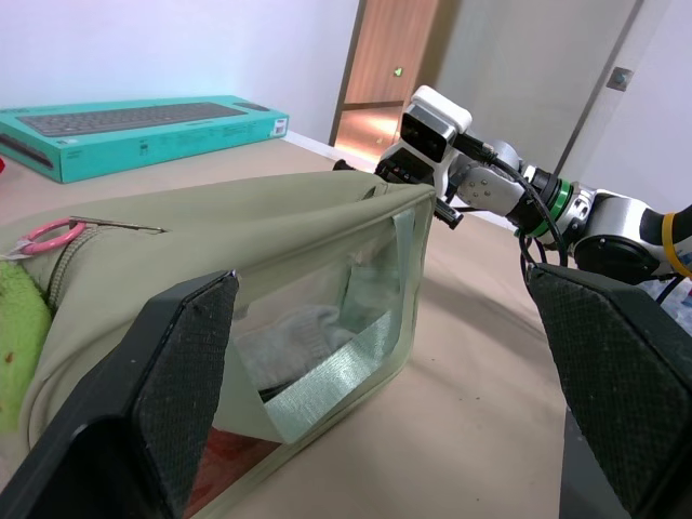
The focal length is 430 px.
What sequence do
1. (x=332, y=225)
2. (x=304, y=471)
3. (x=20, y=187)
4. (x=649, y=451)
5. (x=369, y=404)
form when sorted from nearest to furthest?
1. (x=649, y=451)
2. (x=332, y=225)
3. (x=304, y=471)
4. (x=369, y=404)
5. (x=20, y=187)

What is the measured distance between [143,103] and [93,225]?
629 mm

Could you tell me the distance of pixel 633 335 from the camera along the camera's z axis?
6.6 cm

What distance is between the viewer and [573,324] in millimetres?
82

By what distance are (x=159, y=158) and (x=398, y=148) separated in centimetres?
39.8

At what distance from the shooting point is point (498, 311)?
476 mm

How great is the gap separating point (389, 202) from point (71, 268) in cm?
15.4

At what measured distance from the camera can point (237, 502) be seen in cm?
22.4

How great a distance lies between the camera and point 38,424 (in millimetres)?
129

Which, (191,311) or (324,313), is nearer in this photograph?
(191,311)

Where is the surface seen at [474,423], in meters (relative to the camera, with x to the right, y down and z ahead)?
(0.094, 0.124, 0.321)

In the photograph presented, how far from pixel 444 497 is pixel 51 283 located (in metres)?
0.243

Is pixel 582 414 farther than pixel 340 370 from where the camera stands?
No

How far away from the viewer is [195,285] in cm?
8.5

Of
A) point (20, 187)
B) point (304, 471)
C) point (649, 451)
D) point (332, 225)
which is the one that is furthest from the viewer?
point (20, 187)

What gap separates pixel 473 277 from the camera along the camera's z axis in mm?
531

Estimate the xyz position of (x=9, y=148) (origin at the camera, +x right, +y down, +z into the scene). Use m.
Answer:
(-0.408, -0.133, 0.503)

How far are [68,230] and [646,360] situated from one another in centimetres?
20.9

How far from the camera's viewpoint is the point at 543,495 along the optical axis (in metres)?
0.278

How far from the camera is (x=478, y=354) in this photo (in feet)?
1.306

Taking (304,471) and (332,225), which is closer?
(332,225)

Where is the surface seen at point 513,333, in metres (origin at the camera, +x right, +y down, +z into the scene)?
(0.170, 0.077, 0.443)

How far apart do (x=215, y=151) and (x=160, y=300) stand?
2.247ft
